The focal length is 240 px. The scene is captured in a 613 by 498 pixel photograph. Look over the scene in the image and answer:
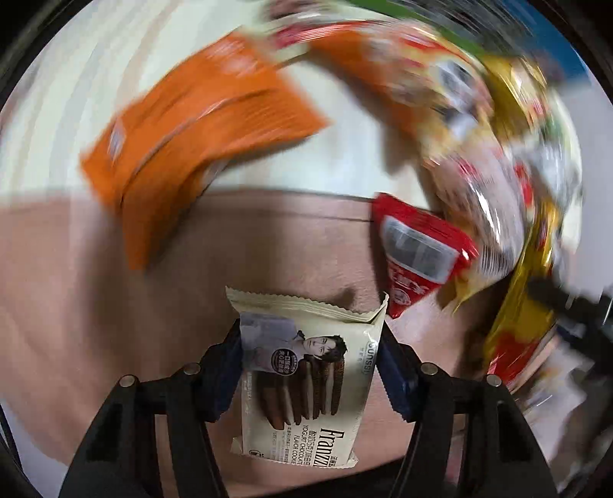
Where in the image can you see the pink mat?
(95, 287)

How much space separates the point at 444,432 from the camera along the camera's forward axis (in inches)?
1.62

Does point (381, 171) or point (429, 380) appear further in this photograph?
point (381, 171)

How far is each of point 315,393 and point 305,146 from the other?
122 millimetres

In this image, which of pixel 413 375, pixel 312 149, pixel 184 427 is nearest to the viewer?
pixel 184 427

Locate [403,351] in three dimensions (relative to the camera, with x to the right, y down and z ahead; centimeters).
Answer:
(3.7, 3.3, 8.1)

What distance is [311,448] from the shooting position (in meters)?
0.087

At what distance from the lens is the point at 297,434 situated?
3.45 inches

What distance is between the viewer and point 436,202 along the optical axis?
0.428ft

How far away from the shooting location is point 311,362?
8.7 centimetres

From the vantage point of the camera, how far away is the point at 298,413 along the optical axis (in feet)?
0.286

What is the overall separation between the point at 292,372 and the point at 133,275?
10.9 centimetres

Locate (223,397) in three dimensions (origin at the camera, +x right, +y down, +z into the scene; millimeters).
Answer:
(-28, 44, 68)

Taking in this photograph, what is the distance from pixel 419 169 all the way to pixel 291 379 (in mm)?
137

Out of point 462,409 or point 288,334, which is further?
point 288,334

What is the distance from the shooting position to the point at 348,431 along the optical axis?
0.284ft

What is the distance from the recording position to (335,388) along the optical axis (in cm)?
8.6

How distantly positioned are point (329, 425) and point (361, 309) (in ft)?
0.228

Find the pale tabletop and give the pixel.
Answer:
(77, 95)
